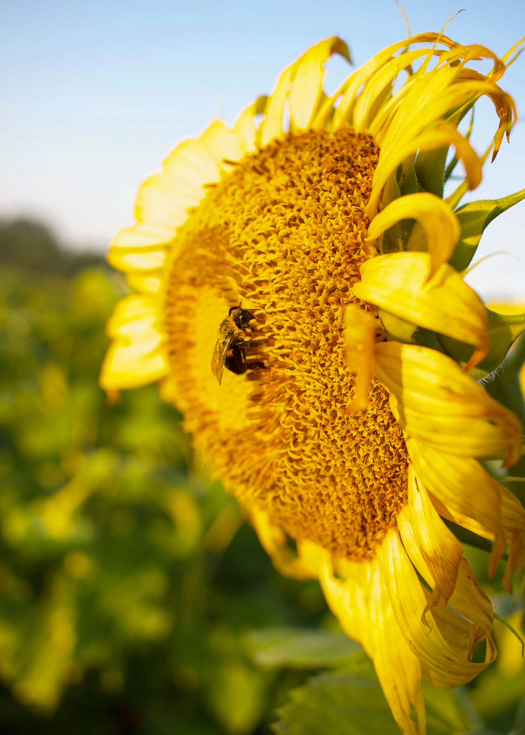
How far off is the sunflower center florets at (295, 340) from whoever took this picture? A rough figure will do. Reply in plain English.
=> Roughly 189mm from the viewpoint.
When you look at this photo, can you tell me which of the two, the bee at (233, 345) or the pale yellow petal at (445, 404), is positioned farther away from the camera that took it? Reply in plain English.
=> The bee, I'd say.
Would you say the spot at pixel (399, 294) is behind the spot at pixel (242, 265), depth-wise, from the camera's view?
=> no
What depth does the camera see the curled petal at (414, 613) at? A rough figure will do. Reply in plain English.
=> That's 183mm.
How far off is the sunflower center florets at (295, 340) from the pale yellow petal at (445, 404)? A rough figure will do. Reply in plain English.
=> 47mm or so.
Let me know the depth of the spot at pixel (338, 431). A rough figure will do. Reply in plain English.
=> Estimated at 189mm.
